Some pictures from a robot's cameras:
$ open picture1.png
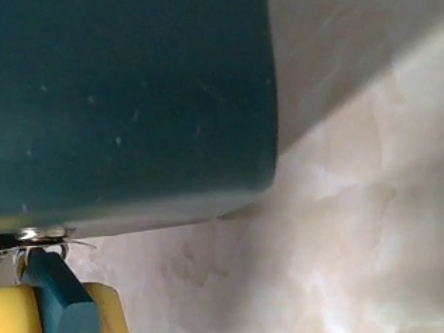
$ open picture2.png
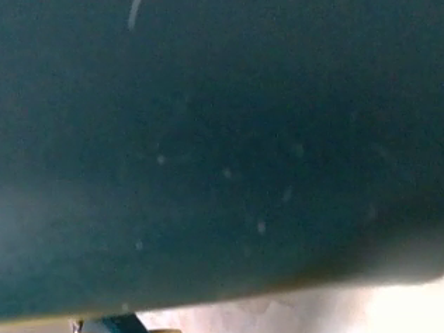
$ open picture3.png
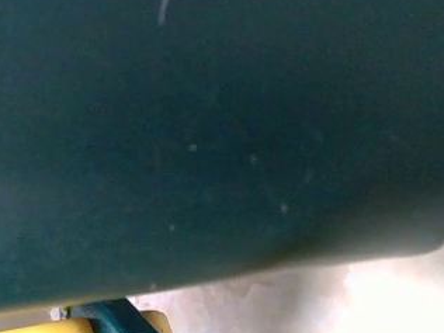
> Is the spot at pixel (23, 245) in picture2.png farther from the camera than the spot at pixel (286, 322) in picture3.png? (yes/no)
No
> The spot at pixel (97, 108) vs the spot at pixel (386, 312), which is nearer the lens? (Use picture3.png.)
spot at pixel (97, 108)
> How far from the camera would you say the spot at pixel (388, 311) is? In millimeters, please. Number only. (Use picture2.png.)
140
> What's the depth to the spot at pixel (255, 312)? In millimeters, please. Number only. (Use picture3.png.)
206
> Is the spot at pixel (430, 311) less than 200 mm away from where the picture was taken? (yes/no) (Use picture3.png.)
Yes
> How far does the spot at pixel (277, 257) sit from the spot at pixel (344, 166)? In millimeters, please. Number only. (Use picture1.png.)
44
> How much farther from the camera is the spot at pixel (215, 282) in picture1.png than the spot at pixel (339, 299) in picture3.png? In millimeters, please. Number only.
58
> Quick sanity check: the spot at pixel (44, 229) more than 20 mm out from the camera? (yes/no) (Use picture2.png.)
Yes
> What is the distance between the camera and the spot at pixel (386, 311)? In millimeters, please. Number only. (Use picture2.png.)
140
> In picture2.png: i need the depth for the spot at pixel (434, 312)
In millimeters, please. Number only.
124
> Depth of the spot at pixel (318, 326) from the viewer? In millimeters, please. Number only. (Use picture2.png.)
173
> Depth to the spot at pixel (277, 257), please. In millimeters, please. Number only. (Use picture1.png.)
169
